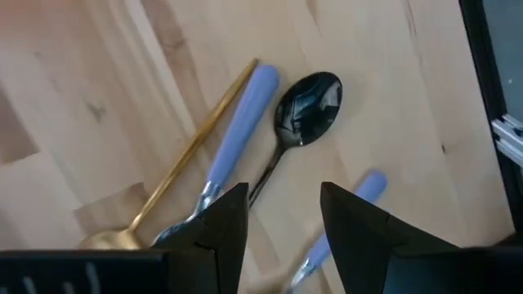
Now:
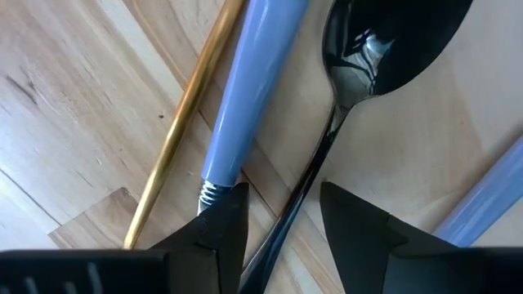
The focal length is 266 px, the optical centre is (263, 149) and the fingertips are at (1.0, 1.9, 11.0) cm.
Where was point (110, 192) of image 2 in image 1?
[131, 184]
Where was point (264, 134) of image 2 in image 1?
[237, 161]
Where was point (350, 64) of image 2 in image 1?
[286, 127]
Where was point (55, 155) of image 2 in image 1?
[102, 154]
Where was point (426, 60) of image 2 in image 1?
[323, 129]
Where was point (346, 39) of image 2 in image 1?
[285, 116]
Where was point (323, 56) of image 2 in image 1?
[273, 121]
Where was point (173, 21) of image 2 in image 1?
[198, 92]
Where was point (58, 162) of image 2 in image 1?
[102, 159]
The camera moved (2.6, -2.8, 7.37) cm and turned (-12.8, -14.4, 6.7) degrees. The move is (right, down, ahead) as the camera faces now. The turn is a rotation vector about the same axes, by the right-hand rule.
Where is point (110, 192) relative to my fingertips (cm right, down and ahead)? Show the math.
Match in image 1: (131, 184)
Lens distortion: small
Corrected for the turn = (131, 184) rotated by (12.8, 14.4, -6.7) degrees = (208, 134)
Parallax in x = 208 - 110 = 98 px
Pixels from centre = 208 - 263 = -55 px
Depth = (focal length · move right - pixels from centre · move ahead) / parallax = (266 · 2.6 - (-55) · 7.37) / 98 = (691.6 - (-405.35)) / 98 = 1096.95 / 98 = 11.2 cm
Right of the camera = (x - centre x) · depth / focal length = (110 - 263) · 11.2 / 266 = -6.4 cm
Down from the camera = (y - centre y) · depth / focal length = (192 - 149) · 11.2 / 266 = 1.8 cm
From the fingertips = (right, down, depth) - fingertips = (-6.4, 1.8, 11.2) - (1.0, 1.9, 11.0) = (-7.4, -0.1, 0.2) cm
Would the fingertips close on that exact spot? no
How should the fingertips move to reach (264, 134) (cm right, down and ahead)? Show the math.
Match in image 1: (237, 161)
Lens distortion: small
Corrected for the turn = (237, 161) rotated by (12.8, 14.4, -6.7) degrees = (303, 100)
Parallax in x = 303 - 264 = 39 px
Pixels from centre = 303 - 263 = 40 px
Depth = (focal length · move right - pixels from centre · move ahead) / parallax = (266 · 2.6 - 40 · 7.37) / 39 = (691.6 - 294.8) / 39 = 396.8 / 39 = 10.2 cm
Right of the camera = (x - centre x) · depth / focal length = (264 - 263) · 10.2 / 266 = 0.0 cm
Down from the camera = (y - centre y) · depth / focal length = (134 - 149) · 10.2 / 266 = -0.6 cm
From the fingertips = (right, down, depth) - fingertips = (0.0, -0.6, 10.2) - (1.0, 1.9, 11.0) = (-1.0, -2.5, -0.8) cm
Would the fingertips close on that exact spot? no
